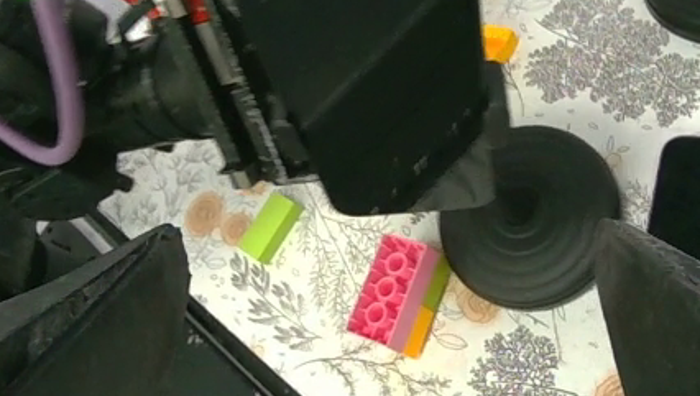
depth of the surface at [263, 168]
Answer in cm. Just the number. 32.1
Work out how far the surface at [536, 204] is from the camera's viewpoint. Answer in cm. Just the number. 41.4
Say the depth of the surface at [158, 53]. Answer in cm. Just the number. 33.4
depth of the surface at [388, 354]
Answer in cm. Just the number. 45.6
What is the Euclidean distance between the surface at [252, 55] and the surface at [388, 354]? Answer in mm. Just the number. 232
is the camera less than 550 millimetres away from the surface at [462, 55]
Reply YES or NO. YES
